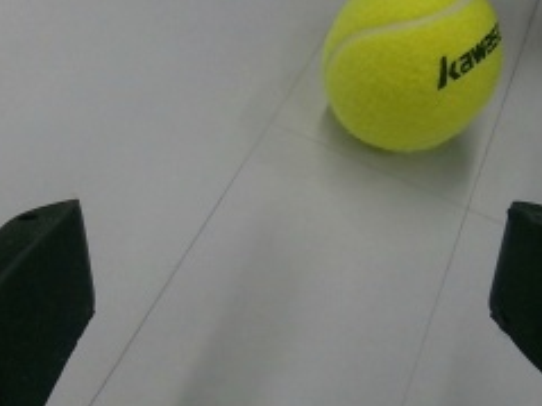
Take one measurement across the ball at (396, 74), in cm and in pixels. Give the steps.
Real size: about 6.2 cm
Endpoints: (323, 74), (497, 74)
Size in pixels = 497 - 323 = 174 px
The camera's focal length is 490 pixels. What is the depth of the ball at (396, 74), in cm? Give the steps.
Distance = focal length * real size / size in pixels = 490 * 6.2 / 174 = 17.5 cm
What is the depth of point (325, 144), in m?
0.21
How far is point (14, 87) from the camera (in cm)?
21.1
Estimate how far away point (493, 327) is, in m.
0.18
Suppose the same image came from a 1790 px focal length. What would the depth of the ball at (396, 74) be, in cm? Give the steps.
Distance = focal length * real size / size in pixels = 1790 * 6.2 / 174 = 63.8 cm
